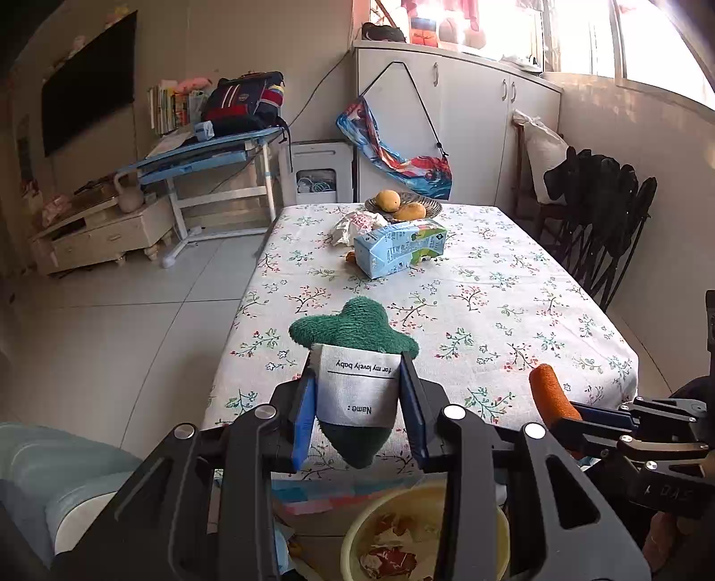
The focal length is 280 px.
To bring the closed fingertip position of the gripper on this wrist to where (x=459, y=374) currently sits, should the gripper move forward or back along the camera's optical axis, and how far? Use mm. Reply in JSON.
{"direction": "forward", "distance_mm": 102}

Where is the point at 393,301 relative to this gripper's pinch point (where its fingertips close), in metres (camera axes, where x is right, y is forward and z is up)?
(0.043, 0.190, 0.022)

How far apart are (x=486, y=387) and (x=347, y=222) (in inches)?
12.61

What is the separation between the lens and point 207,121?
849mm

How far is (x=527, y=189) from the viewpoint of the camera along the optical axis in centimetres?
126.0

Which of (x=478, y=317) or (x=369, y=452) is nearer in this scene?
(x=369, y=452)

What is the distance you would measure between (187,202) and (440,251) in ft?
4.822

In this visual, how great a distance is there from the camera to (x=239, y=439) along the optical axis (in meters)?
0.064

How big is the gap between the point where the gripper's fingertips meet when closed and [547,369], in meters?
0.117

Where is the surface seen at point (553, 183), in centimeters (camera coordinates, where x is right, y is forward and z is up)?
(88.8, 94.5, 48.2)

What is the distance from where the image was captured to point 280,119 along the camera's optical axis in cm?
100.8

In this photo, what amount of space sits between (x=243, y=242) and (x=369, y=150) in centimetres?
80.4

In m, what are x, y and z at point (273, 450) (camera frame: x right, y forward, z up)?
(-0.023, 0.066, -0.045)

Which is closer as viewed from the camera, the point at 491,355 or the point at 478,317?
the point at 491,355

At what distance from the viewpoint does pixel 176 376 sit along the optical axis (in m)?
0.705

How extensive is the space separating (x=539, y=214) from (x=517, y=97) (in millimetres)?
667

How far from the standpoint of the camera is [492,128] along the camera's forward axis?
1149 millimetres

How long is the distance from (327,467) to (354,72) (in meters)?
1.432

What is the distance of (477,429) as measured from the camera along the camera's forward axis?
2.70 inches

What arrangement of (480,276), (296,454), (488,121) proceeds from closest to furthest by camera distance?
(296,454), (480,276), (488,121)

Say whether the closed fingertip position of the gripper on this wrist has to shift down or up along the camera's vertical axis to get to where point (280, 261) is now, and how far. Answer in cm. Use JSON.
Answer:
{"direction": "up", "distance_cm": 7.7}

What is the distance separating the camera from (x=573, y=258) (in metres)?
1.117

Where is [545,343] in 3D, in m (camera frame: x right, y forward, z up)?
(0.210, 0.250, -0.059)

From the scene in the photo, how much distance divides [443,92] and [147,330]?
5.529 ft

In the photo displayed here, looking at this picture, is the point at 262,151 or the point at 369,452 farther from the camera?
the point at 262,151

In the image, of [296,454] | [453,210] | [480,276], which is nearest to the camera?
[296,454]

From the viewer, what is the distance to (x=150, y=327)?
0.870 m
